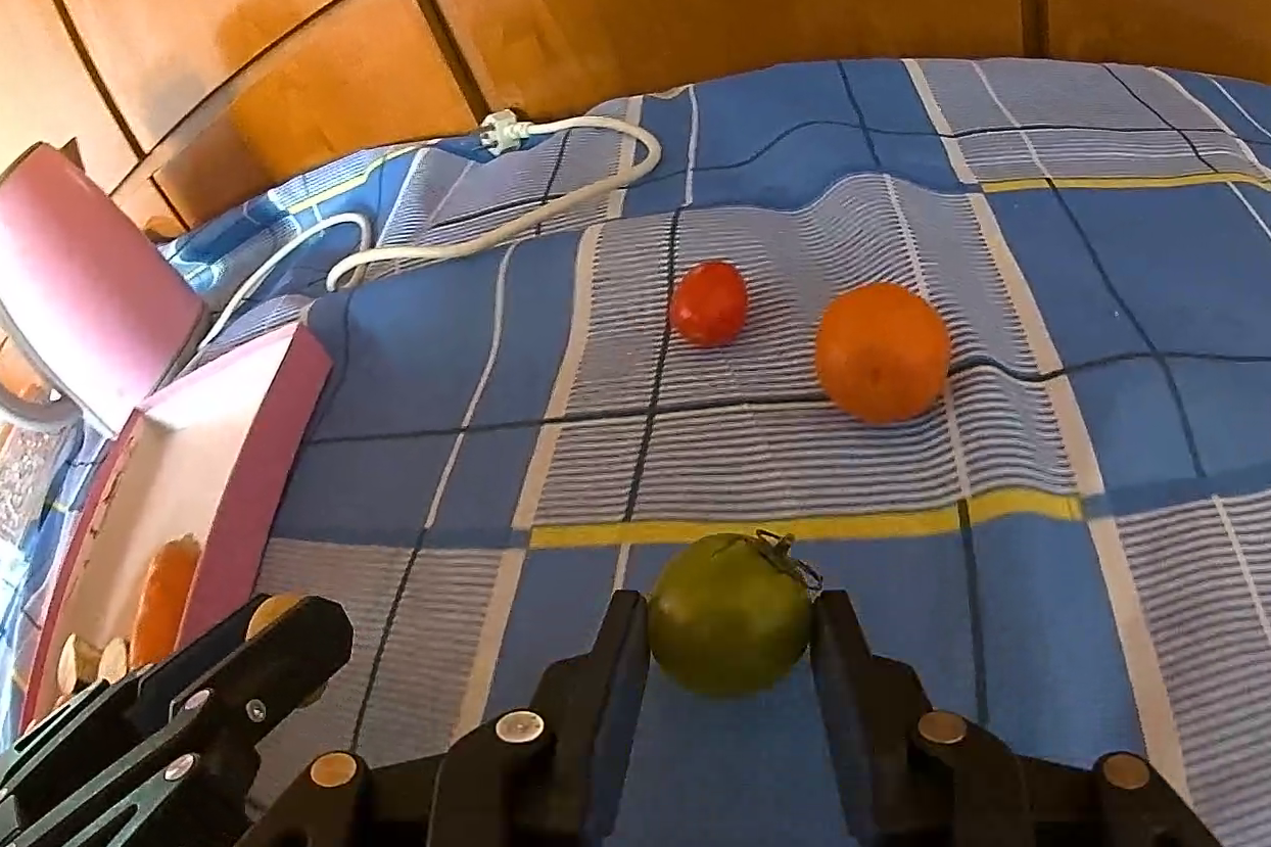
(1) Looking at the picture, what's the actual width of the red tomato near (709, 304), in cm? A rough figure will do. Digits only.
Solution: 3
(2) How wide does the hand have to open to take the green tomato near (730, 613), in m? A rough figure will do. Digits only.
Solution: 0.03
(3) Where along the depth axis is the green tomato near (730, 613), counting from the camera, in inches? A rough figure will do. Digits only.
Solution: 4
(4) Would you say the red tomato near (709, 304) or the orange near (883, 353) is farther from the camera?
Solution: red tomato
